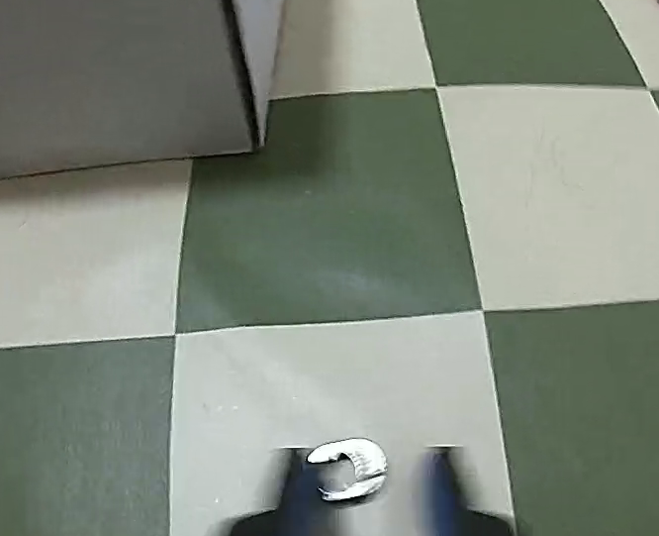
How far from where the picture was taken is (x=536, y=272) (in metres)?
0.152

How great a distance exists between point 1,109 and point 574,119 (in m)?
0.176

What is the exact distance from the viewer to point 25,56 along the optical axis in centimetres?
14.3

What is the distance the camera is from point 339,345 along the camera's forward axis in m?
0.145

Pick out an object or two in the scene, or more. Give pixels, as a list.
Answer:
- silver open ring (350,469)

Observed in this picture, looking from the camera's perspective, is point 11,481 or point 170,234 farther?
point 170,234

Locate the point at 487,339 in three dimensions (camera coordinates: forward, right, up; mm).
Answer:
(143, 38, -17)

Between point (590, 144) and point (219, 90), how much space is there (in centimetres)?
11.1

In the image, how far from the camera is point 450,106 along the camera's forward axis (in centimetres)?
18.5

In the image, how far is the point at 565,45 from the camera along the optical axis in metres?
0.200

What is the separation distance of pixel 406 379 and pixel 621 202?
8.4 cm

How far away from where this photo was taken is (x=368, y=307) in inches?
5.90

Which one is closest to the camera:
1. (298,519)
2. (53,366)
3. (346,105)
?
(298,519)

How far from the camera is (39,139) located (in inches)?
6.70

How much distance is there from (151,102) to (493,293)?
4.15 inches

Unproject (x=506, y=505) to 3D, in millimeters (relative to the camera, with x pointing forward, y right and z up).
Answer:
(122, 38, -52)

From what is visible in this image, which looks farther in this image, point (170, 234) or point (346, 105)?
point (346, 105)

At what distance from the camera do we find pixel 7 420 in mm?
141
